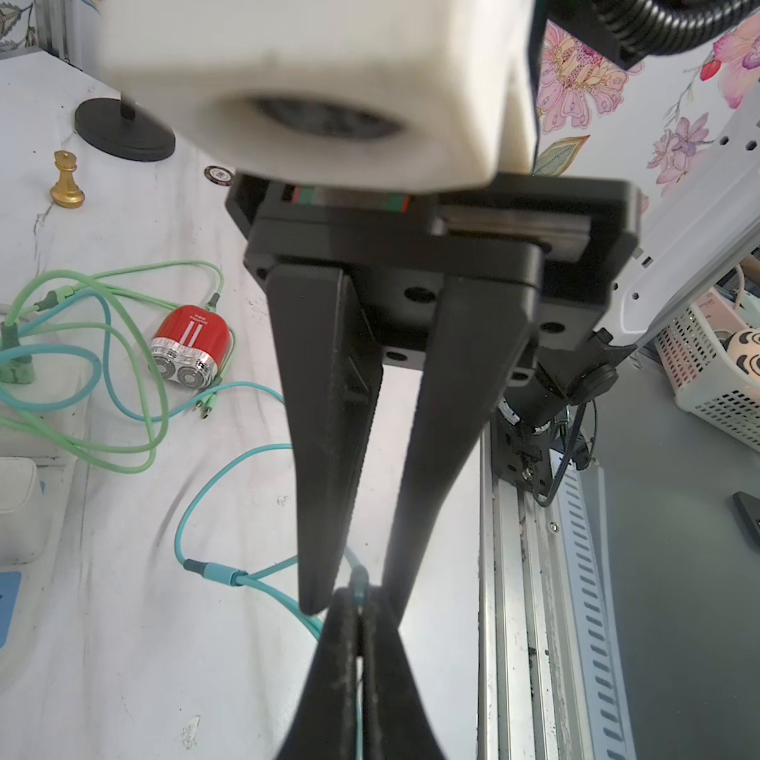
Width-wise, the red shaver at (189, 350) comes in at 0.058 m.
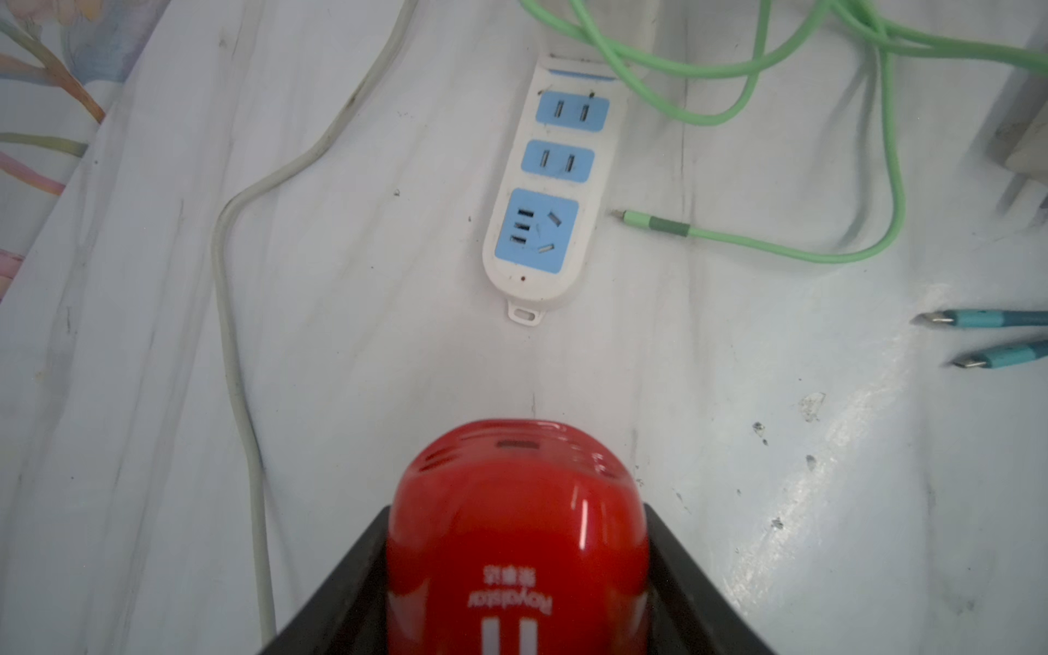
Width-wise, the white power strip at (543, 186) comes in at 0.049 m.
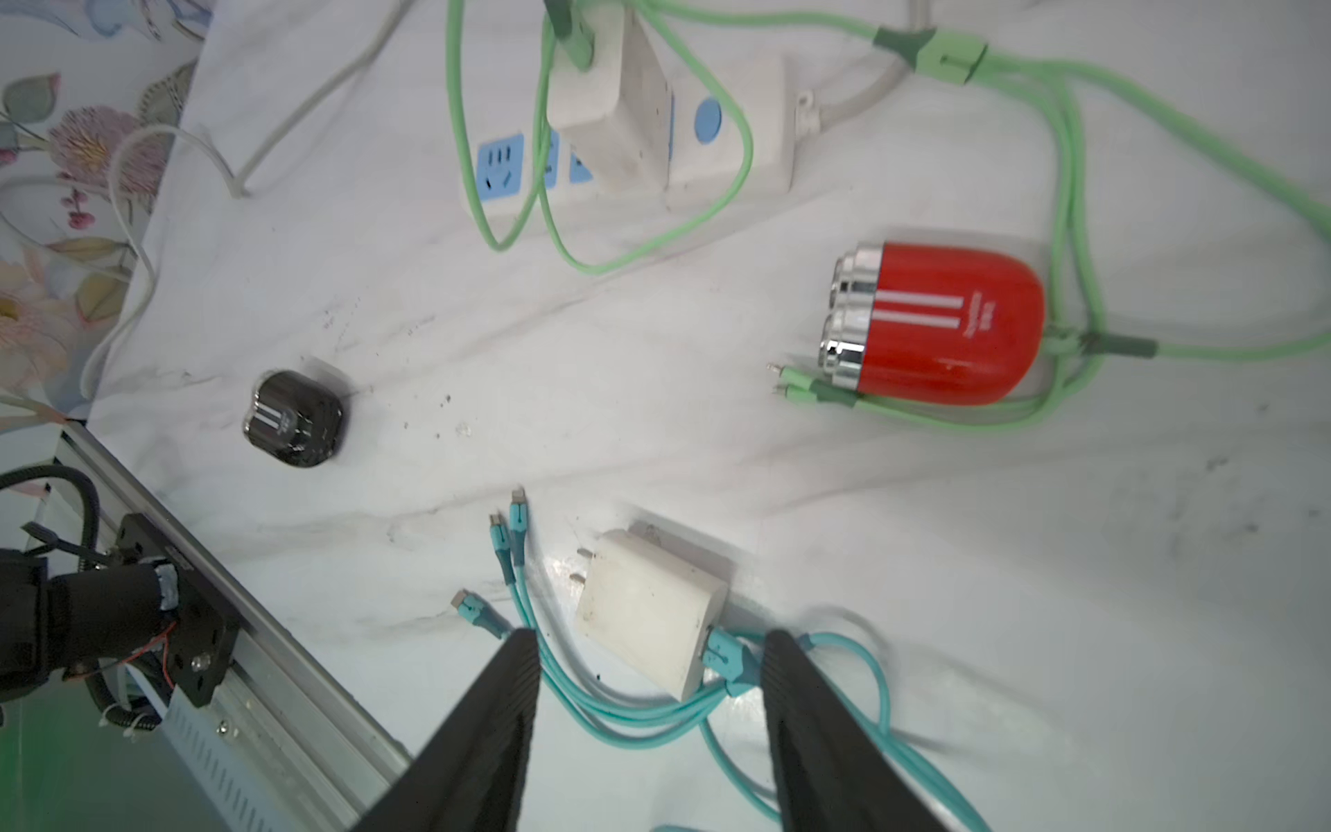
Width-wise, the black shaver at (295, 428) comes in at 0.074 m.
